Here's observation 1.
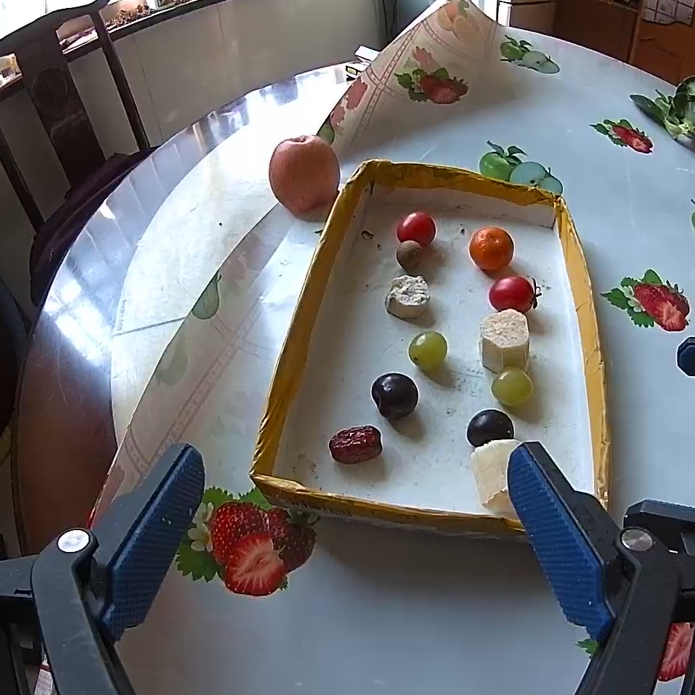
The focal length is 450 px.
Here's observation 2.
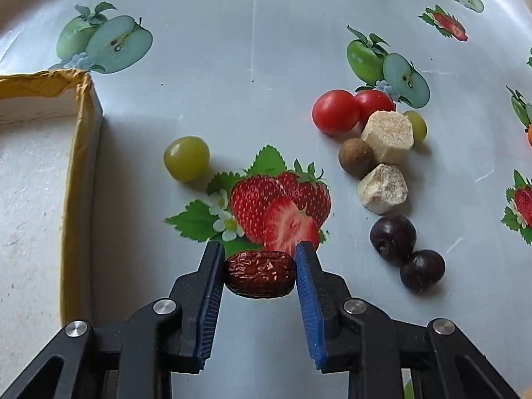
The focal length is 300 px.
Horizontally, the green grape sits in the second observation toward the left.
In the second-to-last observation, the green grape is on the right.
